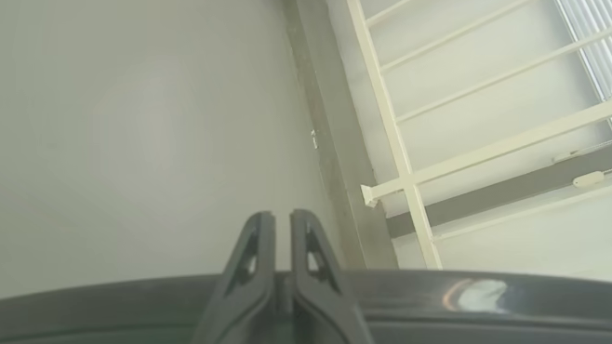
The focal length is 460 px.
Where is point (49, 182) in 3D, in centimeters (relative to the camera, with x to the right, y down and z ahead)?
(-38.3, 1.7, 66.5)

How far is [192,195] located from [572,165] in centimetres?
98.1

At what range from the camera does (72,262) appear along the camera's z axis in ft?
2.139

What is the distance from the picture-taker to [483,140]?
126.3cm

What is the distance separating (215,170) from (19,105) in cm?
41.9

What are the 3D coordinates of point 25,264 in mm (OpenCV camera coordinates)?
(-376, 125, 594)

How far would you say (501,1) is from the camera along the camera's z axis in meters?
1.265

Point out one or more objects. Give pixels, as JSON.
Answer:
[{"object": "washing machine door", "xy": [583, 319]}]

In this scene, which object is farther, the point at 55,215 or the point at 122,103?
the point at 122,103

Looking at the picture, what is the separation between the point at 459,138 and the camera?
129.5 centimetres

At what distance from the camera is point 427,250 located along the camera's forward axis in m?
1.325

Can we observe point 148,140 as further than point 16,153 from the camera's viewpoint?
Yes

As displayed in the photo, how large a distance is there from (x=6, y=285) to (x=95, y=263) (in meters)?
0.136

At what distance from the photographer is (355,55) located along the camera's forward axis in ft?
5.129

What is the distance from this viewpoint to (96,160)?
2.460 ft

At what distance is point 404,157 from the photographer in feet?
4.430

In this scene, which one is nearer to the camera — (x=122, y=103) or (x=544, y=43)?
(x=122, y=103)

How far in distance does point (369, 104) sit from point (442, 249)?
521 mm
